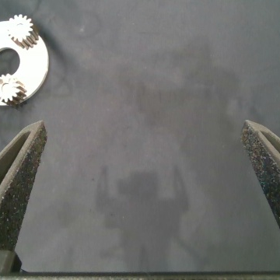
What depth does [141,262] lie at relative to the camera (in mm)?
364

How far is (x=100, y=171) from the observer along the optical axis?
1.233ft

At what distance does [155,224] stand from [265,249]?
0.156 meters

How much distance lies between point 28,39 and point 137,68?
0.171 m

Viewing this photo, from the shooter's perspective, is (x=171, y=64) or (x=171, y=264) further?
(x=171, y=64)

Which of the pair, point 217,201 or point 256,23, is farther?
point 256,23

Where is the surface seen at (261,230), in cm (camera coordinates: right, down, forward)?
(17.1, 12.8, 36.9)

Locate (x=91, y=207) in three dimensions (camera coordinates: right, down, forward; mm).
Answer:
(-72, 101, 371)

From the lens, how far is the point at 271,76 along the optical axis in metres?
0.389

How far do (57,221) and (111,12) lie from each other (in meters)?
0.336

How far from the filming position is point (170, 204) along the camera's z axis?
0.372m

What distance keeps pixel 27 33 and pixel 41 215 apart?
273 mm

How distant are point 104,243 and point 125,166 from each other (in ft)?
0.383

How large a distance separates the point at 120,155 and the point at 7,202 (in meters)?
0.299

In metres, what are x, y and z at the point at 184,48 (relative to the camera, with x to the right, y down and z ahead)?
(0.068, -0.141, 0.393)

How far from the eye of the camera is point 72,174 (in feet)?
1.232

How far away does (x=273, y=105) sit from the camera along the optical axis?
1.263 feet

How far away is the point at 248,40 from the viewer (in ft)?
1.293

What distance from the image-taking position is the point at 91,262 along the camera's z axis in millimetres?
363

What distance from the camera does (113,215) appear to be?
14.55 inches

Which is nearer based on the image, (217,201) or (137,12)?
(217,201)
